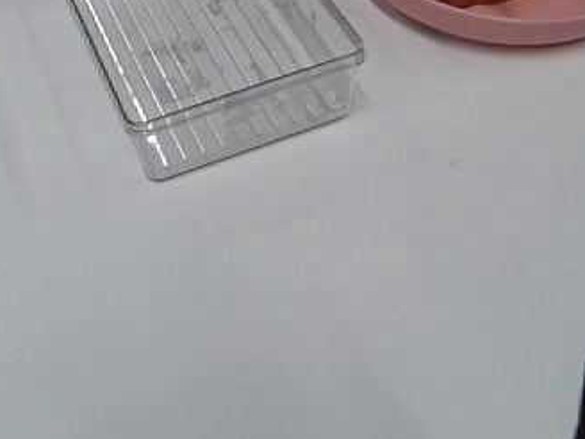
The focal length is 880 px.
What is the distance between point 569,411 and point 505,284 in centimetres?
6.6

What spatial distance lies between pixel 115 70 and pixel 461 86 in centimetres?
20.5

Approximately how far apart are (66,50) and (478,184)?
0.858 feet

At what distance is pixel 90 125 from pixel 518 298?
251 millimetres

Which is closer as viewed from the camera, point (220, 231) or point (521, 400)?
point (521, 400)

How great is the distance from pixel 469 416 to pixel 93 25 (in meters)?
0.332

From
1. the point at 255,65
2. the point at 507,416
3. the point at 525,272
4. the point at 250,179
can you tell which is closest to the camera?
the point at 507,416

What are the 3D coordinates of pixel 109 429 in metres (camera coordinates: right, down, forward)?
(-0.079, 0.090, 0.383)

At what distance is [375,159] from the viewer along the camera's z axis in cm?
47.7

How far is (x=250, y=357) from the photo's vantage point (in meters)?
0.404

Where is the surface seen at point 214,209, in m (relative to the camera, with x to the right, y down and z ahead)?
(-0.041, -0.005, 0.457)

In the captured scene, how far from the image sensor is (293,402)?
0.390 meters

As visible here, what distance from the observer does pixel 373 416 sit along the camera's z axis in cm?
38.5

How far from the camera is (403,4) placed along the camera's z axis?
1.748 feet

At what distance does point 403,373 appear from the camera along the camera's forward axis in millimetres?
397

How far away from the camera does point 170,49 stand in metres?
0.534

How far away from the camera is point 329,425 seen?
1.257ft

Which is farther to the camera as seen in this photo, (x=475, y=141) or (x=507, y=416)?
(x=475, y=141)

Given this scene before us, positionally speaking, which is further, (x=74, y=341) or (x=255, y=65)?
(x=255, y=65)

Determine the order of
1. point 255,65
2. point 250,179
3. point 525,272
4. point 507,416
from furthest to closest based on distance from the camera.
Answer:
1. point 255,65
2. point 250,179
3. point 525,272
4. point 507,416

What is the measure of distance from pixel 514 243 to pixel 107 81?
221 millimetres

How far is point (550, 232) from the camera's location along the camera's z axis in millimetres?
444

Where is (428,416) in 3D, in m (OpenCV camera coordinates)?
(0.058, 0.084, 0.385)
